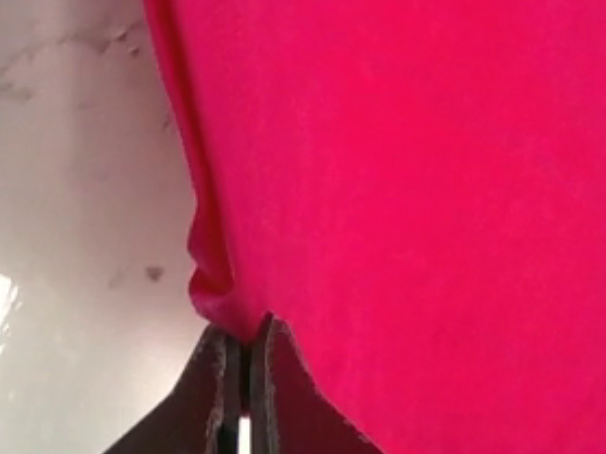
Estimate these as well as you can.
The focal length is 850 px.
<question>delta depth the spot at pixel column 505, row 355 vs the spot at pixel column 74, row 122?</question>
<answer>0.115 m.</answer>
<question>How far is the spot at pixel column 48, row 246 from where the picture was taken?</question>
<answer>0.214 m.</answer>
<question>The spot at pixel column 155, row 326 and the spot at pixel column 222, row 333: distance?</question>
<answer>0.105 m.</answer>
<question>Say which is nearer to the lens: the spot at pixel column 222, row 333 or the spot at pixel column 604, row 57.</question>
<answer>The spot at pixel column 222, row 333.</answer>
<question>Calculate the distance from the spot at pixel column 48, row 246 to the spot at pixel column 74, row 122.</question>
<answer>0.032 m.</answer>
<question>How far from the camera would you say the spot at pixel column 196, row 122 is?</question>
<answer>0.229 m.</answer>
